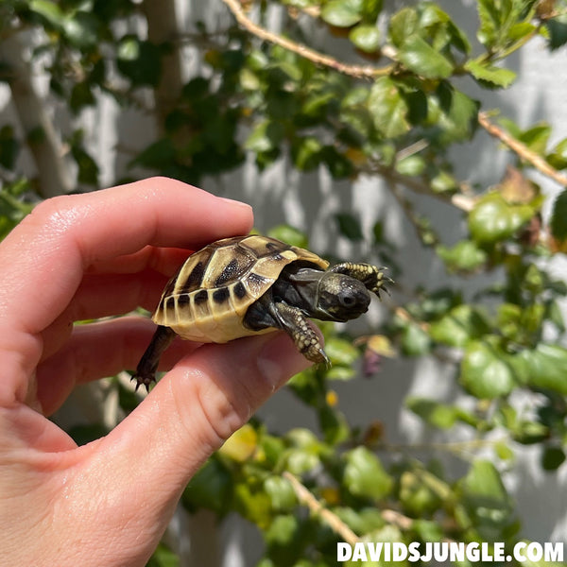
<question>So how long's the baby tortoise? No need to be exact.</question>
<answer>5 cm</answer>
